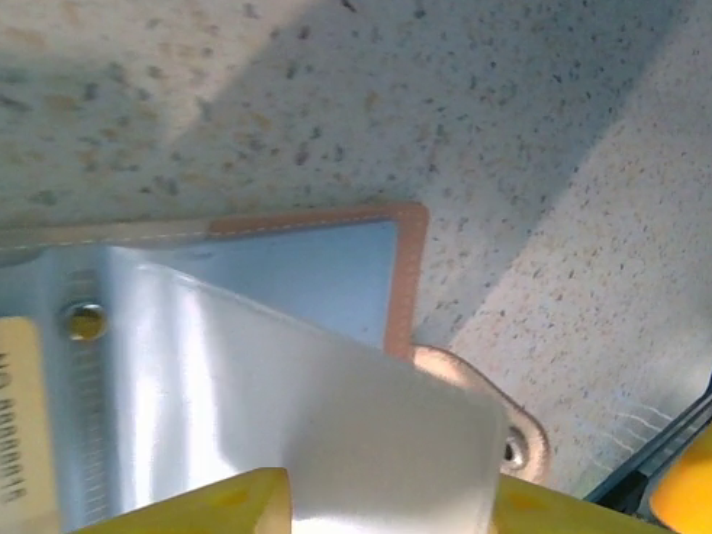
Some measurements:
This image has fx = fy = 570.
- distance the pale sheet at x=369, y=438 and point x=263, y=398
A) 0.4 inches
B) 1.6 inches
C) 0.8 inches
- C)
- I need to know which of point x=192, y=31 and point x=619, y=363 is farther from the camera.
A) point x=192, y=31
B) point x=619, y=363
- B)
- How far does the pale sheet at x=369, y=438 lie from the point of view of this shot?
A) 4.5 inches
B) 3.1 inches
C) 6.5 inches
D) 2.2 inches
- B)
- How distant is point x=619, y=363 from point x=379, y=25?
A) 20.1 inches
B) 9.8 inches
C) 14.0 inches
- B)
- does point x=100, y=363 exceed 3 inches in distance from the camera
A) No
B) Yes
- B)
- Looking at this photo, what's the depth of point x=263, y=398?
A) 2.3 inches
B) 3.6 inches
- B)
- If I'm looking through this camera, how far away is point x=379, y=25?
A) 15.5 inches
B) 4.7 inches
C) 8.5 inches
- B)
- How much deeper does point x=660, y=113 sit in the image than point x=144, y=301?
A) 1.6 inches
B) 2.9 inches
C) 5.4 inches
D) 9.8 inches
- C)
